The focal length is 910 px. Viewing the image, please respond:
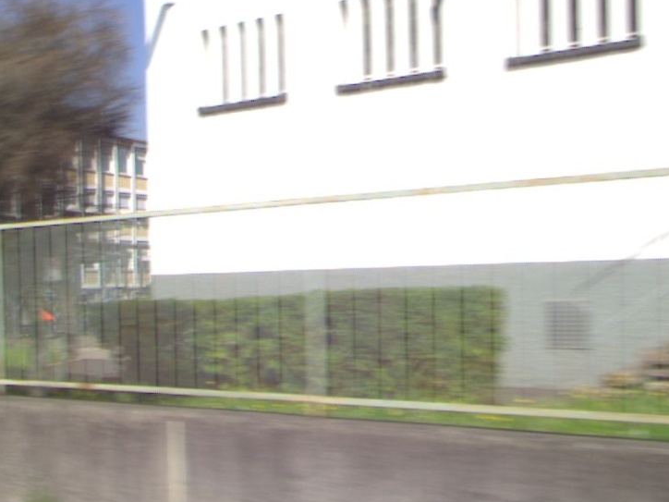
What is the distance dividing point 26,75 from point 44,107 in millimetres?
223

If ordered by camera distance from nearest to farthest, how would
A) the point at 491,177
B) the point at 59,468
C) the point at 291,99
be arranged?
the point at 59,468
the point at 491,177
the point at 291,99

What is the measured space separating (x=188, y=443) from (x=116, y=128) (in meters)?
2.71

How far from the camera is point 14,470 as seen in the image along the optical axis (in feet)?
18.3

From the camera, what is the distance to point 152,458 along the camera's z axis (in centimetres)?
496

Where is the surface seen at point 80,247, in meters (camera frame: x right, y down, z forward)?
(-1.92, -0.02, 6.82)

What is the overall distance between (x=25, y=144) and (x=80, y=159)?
0.47 m

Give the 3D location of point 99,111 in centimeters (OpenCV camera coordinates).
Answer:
(-165, -93, 635)

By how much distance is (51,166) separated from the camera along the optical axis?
5.94 metres

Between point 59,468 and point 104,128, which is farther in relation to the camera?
point 104,128

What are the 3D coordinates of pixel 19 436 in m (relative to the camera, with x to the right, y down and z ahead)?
(-1.97, 1.12, 5.58)

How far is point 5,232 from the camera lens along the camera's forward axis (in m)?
7.08

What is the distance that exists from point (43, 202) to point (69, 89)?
39.5 inches

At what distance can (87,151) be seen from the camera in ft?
20.7

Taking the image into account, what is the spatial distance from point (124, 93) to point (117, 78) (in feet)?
0.40

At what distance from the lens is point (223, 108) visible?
11.2m

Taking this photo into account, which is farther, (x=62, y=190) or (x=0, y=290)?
(x=62, y=190)

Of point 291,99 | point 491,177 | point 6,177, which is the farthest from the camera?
point 291,99

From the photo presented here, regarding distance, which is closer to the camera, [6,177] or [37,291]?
[6,177]

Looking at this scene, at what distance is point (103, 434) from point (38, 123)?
1.97 m

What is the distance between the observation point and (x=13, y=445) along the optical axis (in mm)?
5594

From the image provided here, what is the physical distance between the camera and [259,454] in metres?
4.59

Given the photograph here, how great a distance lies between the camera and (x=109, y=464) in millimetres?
5133
